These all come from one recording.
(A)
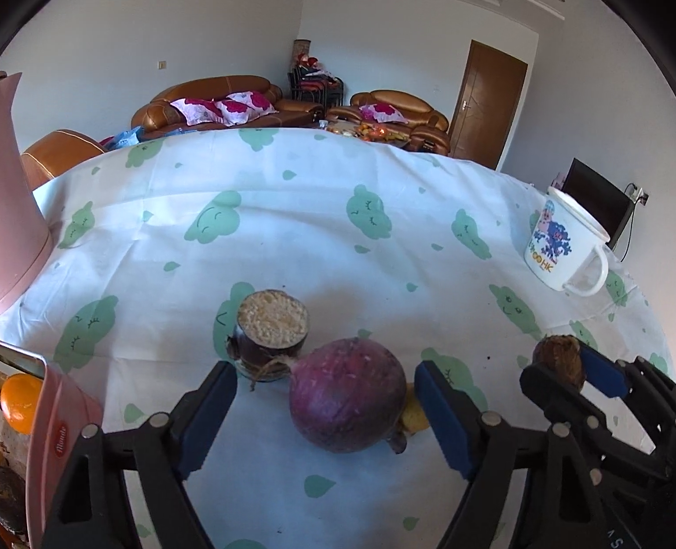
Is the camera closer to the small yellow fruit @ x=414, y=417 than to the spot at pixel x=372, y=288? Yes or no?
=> Yes
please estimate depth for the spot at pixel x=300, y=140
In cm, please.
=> 25.7 cm
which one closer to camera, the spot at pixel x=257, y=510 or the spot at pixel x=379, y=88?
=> The spot at pixel x=257, y=510
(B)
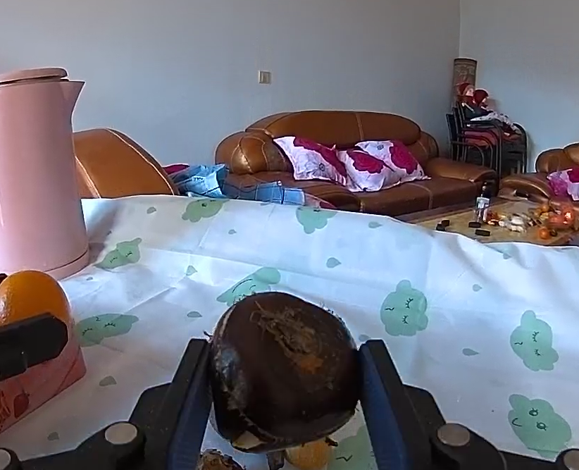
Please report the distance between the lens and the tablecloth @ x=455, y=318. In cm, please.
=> 35.8 cm
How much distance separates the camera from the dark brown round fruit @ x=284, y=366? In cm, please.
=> 10.2 cm
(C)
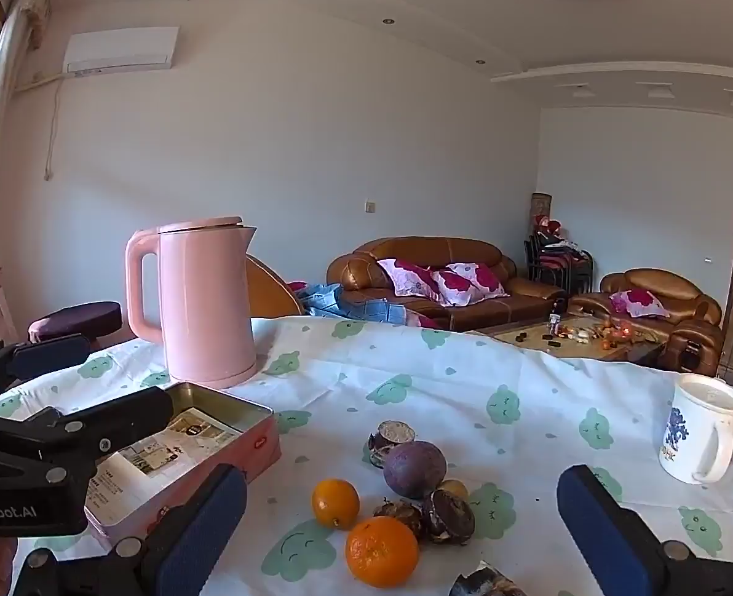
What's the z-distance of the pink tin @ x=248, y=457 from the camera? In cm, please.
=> 29.4 cm
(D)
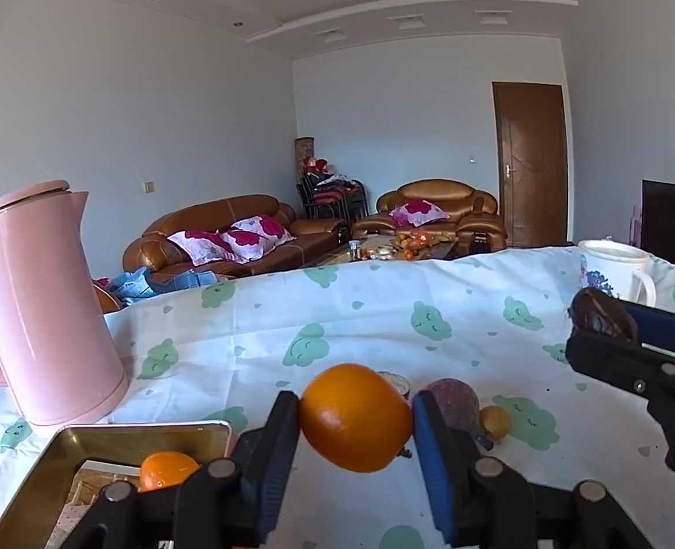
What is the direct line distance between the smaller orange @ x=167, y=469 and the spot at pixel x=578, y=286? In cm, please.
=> 52.1 cm
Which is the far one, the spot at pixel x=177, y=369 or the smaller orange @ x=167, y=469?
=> The spot at pixel x=177, y=369
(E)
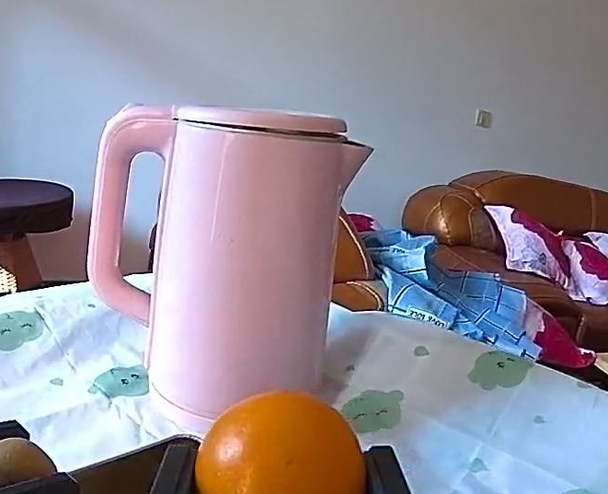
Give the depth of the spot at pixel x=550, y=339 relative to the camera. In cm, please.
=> 152.0 cm
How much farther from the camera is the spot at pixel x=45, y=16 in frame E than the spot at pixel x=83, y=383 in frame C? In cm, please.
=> 165.2 cm
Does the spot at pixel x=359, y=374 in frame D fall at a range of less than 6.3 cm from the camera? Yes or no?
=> No
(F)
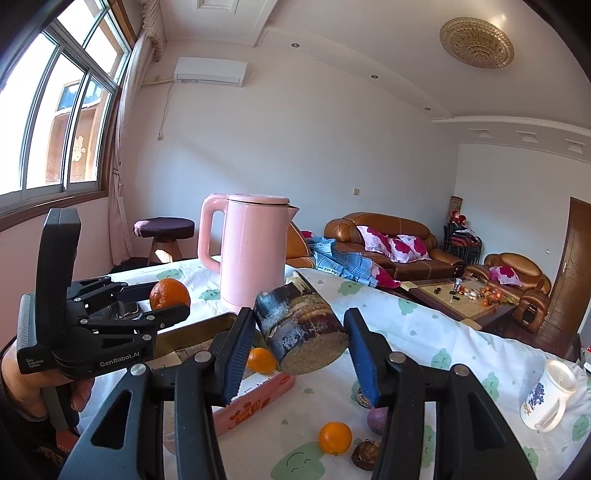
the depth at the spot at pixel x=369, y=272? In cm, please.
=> 156.4 cm
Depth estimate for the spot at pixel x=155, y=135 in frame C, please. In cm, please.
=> 209.2 cm
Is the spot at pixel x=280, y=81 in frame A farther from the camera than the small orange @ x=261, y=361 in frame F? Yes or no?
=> Yes
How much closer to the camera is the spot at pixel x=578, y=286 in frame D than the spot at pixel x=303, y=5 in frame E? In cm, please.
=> 201.8 cm
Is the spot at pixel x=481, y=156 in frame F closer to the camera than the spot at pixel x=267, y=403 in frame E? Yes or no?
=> No
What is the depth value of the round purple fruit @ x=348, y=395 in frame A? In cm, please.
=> 8.7 cm
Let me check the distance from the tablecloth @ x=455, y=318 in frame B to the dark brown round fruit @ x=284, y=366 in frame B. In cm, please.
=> 29.9 cm
